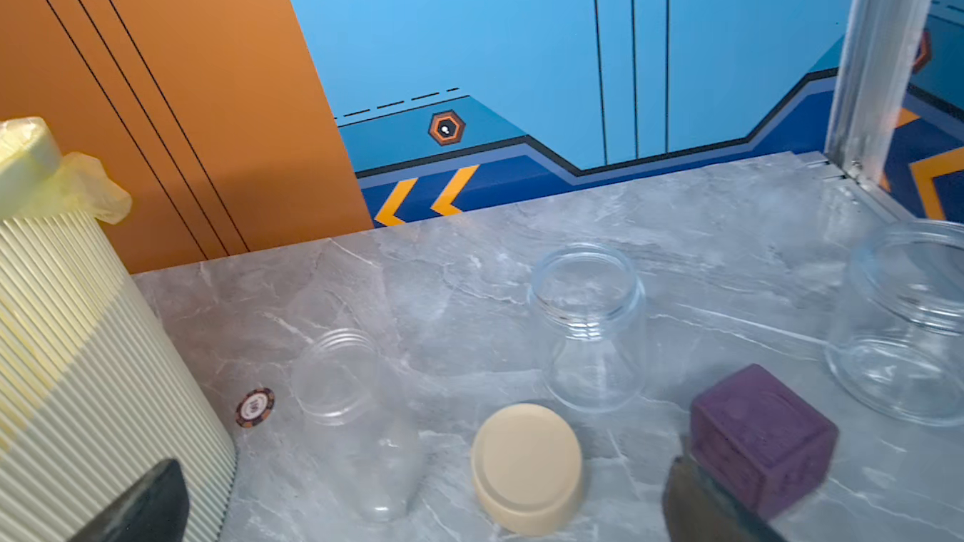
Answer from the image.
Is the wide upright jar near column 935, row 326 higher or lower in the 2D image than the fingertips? higher
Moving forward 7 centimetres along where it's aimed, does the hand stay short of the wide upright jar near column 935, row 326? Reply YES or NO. YES
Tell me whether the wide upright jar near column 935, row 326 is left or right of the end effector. right
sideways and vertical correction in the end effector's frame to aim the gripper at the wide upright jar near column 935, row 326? 29.6 centimetres to the right, then 9.4 centimetres down
